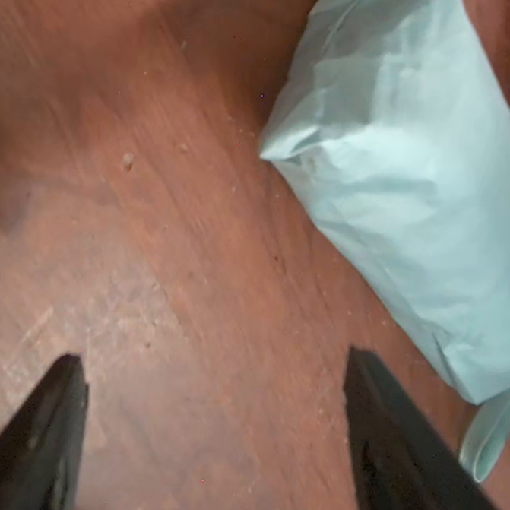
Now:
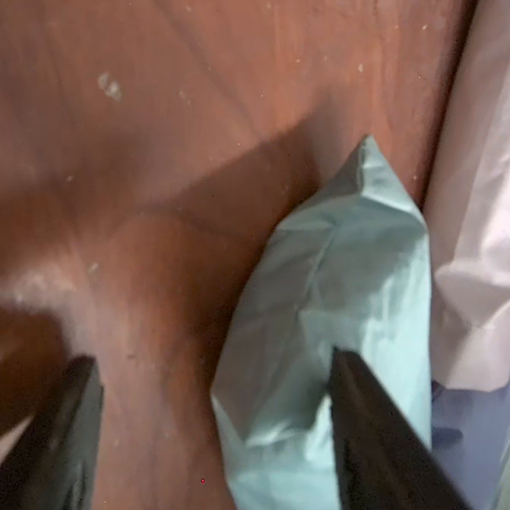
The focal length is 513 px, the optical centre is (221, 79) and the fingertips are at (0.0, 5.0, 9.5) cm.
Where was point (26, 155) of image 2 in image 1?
out of view
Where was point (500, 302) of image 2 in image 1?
out of view
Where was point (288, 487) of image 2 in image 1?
[357, 212]
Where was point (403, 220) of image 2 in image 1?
out of view
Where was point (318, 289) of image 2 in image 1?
[335, 44]
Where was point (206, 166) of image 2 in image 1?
out of view
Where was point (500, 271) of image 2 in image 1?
out of view
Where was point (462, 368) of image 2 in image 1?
out of view
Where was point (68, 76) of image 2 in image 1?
out of view
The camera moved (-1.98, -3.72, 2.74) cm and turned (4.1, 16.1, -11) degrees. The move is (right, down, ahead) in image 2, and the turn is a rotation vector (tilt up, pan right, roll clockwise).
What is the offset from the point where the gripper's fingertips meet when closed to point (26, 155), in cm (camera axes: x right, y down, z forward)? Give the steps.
Same point in image 1: out of view, so can't triangulate
Depth by eye ≈ 8.1 cm
Right of the camera = (x − centre x) × depth ÷ focal length = (26 − 221) × 8.1 ÷ 513 = -3.1 cm
Down from the camera = (y − centre y) × depth ÷ focal length = (155 − 79) × 8.1 ÷ 513 = 1.2 cm
Offset = (right, down, depth) − fingertips = (-3.1, 1.2, 8.1) − (0.0, 5.0, 9.5) = (-3.1, -3.8, -1.4) cm
Between the fingers? no
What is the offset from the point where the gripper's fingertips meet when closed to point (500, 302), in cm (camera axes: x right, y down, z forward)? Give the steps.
Same point in image 1: out of view, so can't triangulate
Depth by eye ≈ 19.2 cm
Right of the camera ≈ 10.5 cm
Down from the camera ≈ 7.8 cm
Offset = (right, down, depth) − fingertips = (10.5, 7.8, 19.2) − (0.0, 5.0, 9.5) = (10.5, 2.8, 9.7) cm
Between the fingers? no
